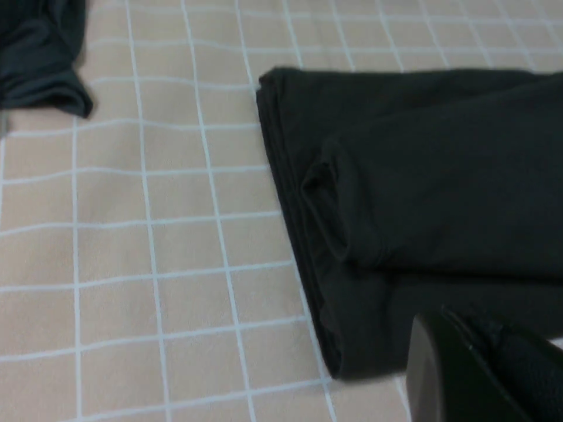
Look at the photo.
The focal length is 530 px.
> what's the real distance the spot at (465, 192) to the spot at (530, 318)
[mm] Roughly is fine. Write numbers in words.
Ninety-three millimetres.
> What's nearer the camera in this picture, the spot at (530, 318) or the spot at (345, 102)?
The spot at (530, 318).
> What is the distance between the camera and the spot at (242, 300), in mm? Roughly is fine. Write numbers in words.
Three hundred thirty-nine millimetres.
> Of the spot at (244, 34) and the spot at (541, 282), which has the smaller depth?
The spot at (541, 282).
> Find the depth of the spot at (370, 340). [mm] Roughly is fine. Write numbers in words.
Three hundred seventeen millimetres.
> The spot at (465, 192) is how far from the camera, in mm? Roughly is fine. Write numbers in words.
Three hundred seventy-eight millimetres.
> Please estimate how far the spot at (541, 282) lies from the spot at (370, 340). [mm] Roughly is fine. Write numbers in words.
One hundred thirty-six millimetres.
